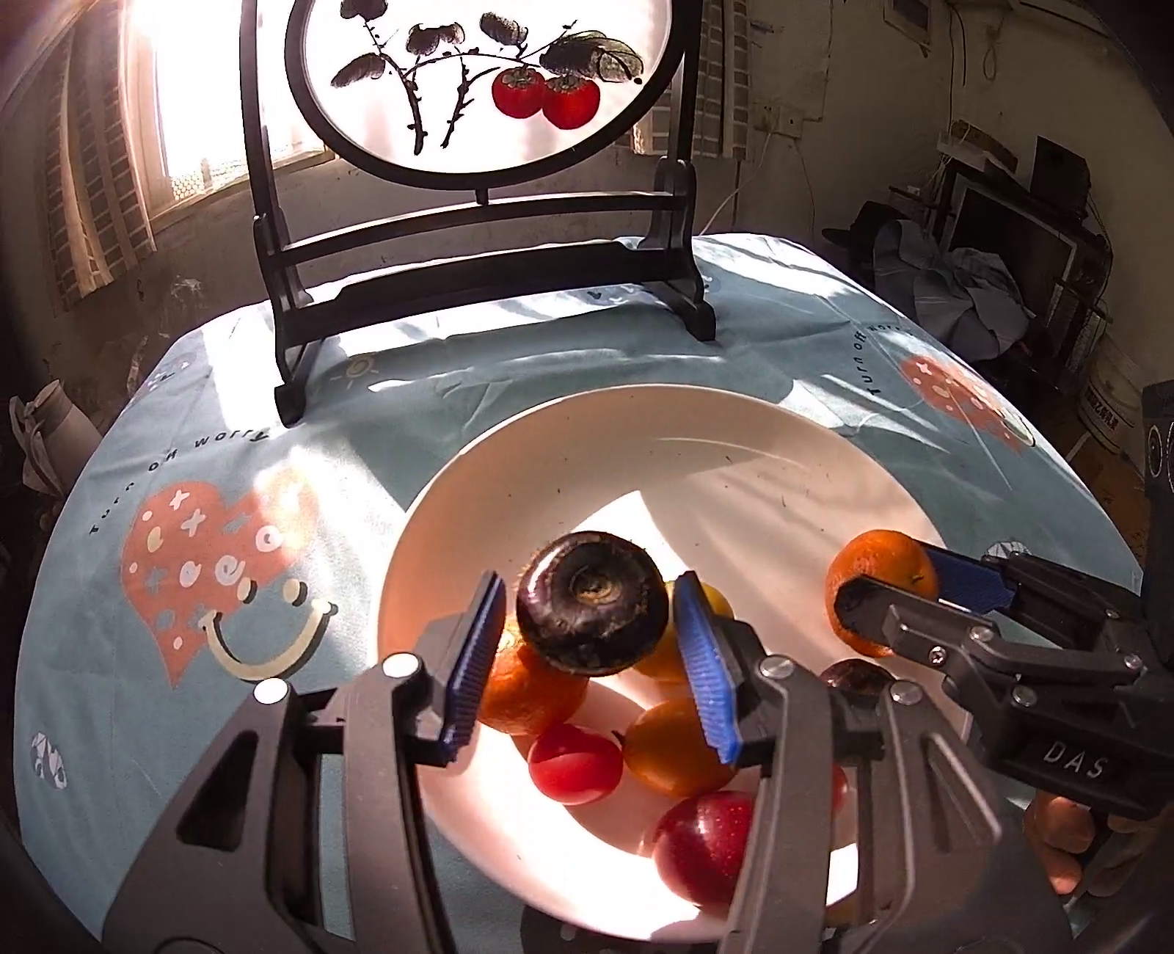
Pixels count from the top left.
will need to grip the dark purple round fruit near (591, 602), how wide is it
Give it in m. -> 0.041 metres.
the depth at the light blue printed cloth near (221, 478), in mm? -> 225 millimetres.
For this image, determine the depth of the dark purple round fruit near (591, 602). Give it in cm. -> 11.2 centimetres.
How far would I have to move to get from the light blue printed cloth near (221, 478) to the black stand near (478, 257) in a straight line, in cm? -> 25.8 centimetres.
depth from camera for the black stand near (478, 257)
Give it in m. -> 0.335 metres.
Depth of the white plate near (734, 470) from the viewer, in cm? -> 24.2 centimetres.
